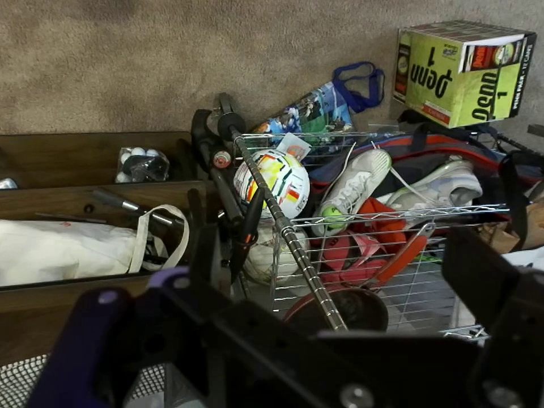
Between the cream tote bag at <45, 252> and the patterned ball at <282, 181>, the object deeper in the scene is the patterned ball.
Between pixel <145, 256> and pixel <378, 115>, the object deeper in the scene is pixel <378, 115>.
Between pixel <73, 96> and pixel <50, 365>, the object deeper in the scene is pixel <73, 96>.
Along the camera's viewing axis, pixel <259, 73> is 1.4m out.
The direct distance between pixel <378, 115> and the patterned ball at <282, 181> works out to 0.6m.
Measured from the camera, pixel <88, 101> is 1.3m away.
The distance between the lens and pixel <207, 109> is 1.4m.
